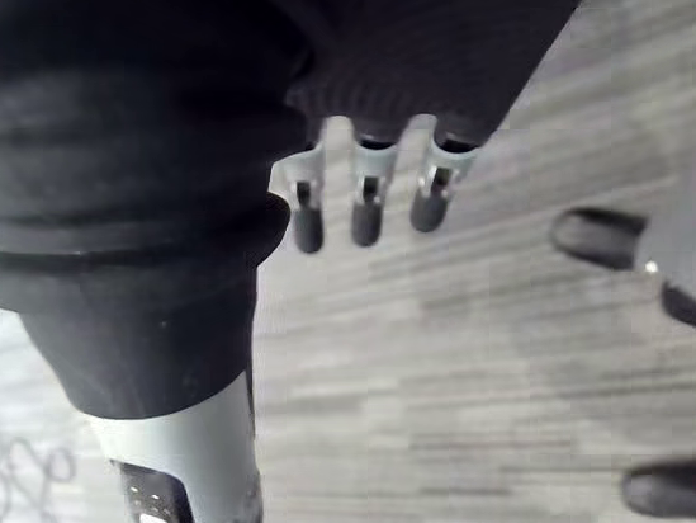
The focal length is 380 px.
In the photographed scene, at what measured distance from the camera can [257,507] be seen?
80 millimetres

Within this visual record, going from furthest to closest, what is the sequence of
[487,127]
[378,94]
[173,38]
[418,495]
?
[418,495]
[487,127]
[378,94]
[173,38]

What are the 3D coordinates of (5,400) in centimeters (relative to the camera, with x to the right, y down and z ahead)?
(-103.5, 42.1, 114.8)

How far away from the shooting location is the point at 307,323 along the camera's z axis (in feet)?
2.527

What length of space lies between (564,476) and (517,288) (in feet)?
1.015

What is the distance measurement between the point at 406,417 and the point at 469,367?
15.2cm

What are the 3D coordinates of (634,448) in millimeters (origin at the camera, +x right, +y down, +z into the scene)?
(429, 280, 543)

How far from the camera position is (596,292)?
0.566 meters

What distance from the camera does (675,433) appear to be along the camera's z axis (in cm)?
52.2

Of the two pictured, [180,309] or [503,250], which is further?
[503,250]

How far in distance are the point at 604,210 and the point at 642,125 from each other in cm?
12.6

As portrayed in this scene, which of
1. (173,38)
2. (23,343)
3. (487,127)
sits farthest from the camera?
(23,343)

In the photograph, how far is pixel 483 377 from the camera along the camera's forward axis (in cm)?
63.4

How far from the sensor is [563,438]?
0.584 m

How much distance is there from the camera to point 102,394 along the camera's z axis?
57 mm

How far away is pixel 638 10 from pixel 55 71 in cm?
75.4

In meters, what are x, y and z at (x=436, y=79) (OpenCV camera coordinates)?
(0.020, -0.041, 0.089)

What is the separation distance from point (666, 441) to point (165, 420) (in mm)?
719

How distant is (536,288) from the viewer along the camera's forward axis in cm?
60.1

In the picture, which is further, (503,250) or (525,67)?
(503,250)

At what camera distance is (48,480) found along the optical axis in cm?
104.1

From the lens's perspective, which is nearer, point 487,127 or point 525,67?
point 525,67

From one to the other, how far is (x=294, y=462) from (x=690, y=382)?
0.693 m
